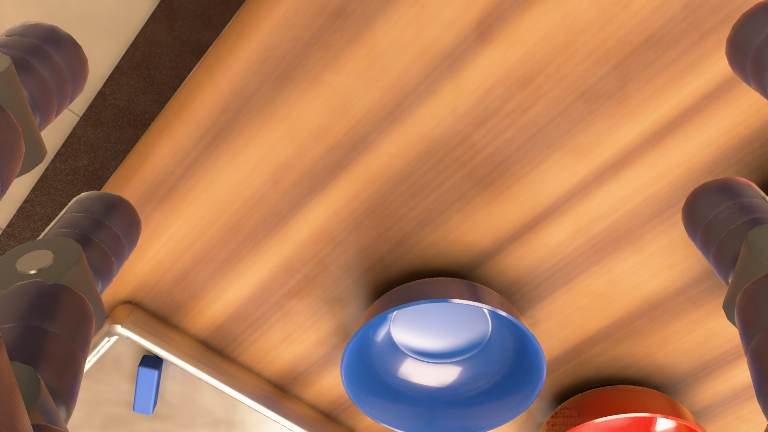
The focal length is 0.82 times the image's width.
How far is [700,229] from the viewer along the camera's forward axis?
15.3 centimetres

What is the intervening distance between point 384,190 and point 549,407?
21.6 centimetres

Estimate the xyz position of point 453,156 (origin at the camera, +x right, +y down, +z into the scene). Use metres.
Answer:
(0.037, -0.032, 0.339)

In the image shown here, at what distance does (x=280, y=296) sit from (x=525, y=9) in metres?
0.225

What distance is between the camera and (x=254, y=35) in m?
0.306

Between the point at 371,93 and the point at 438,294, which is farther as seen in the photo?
the point at 438,294

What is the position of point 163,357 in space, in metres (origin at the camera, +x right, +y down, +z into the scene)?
(-0.140, 0.090, 0.402)

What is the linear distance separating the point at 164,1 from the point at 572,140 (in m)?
0.869

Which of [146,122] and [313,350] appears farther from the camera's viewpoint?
[146,122]

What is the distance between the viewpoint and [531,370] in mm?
380

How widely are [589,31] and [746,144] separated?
0.108 m

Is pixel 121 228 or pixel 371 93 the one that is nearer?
pixel 121 228

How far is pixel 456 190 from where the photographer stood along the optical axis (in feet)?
1.151

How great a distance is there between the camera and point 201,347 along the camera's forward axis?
422mm

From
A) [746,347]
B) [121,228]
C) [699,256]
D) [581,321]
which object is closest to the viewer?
[746,347]

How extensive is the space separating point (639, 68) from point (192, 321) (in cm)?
30.8

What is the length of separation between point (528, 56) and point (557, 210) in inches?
3.68

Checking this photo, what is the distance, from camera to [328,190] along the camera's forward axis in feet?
1.162

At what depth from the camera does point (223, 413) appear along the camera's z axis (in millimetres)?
458

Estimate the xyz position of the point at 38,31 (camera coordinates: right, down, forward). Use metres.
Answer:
(-0.073, -0.039, 0.134)

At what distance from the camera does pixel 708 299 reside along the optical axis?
15.30 inches

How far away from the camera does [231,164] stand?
0.347m

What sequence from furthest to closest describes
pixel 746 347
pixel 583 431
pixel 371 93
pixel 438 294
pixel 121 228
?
pixel 583 431 > pixel 438 294 > pixel 371 93 > pixel 121 228 > pixel 746 347
